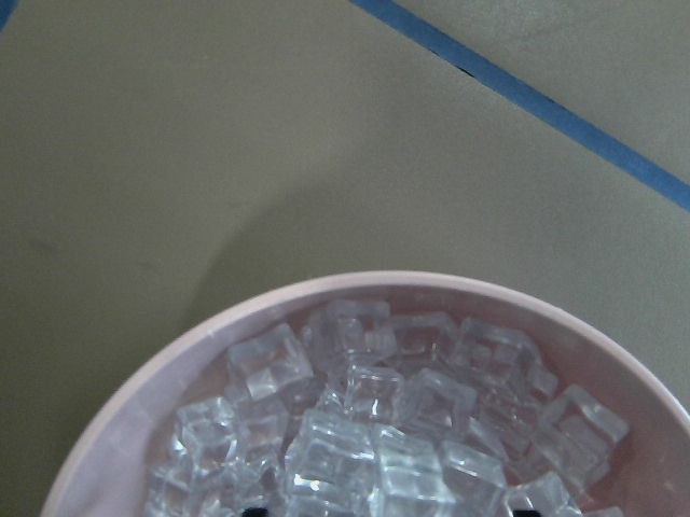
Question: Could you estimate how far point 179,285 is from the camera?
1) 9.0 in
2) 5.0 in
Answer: 1) 9.0 in

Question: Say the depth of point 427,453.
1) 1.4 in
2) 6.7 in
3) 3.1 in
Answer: 2) 6.7 in

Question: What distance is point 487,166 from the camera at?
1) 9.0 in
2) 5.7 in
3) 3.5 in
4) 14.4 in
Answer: 1) 9.0 in

